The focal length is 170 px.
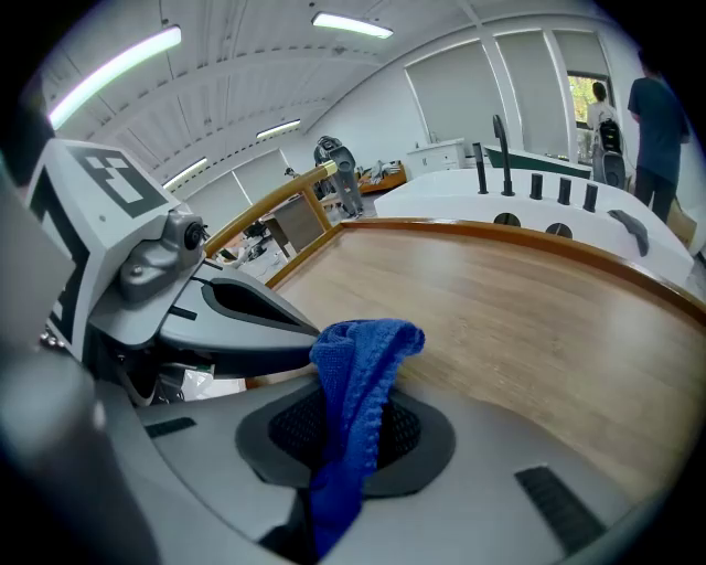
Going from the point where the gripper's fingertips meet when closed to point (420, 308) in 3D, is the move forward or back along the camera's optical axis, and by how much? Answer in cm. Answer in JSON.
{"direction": "forward", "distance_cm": 2.9}

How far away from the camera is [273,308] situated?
0.117 meters

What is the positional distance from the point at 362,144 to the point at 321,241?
476.3 cm

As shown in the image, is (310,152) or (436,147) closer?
(436,147)

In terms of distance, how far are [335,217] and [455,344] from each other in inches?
146.24

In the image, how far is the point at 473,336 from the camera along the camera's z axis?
0.099 m

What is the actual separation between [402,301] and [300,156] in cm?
656.1

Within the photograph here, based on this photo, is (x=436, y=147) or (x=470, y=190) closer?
(x=470, y=190)

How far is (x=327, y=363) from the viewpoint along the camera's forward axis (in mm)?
80

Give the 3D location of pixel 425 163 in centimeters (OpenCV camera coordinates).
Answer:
(141.6, -237.3, 249.8)

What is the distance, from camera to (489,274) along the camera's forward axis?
0.404 ft

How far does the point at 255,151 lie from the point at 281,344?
6.326m

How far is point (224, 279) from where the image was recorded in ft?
0.342

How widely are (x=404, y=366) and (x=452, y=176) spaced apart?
1.238 meters

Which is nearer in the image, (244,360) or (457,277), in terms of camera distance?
(244,360)

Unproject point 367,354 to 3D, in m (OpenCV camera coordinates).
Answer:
(0.009, 0.030, 0.078)

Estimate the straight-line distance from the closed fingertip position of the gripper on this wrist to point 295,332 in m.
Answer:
0.039

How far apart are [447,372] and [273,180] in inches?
244.23

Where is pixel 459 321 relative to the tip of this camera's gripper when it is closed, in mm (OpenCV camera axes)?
(90, -31, 5)

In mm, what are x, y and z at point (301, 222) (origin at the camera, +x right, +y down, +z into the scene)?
(-557, -832, 1873)

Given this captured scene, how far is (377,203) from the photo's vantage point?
35.79 inches

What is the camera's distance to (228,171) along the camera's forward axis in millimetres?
3685

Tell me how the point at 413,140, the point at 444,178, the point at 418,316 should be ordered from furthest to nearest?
the point at 413,140 > the point at 444,178 > the point at 418,316

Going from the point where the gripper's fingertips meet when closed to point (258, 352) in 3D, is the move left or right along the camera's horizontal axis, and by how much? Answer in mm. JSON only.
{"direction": "left", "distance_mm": 41}

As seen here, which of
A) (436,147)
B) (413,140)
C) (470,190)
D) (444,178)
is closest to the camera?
(470,190)

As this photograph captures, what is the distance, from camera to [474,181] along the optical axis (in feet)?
2.093

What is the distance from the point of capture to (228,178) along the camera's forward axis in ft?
12.423
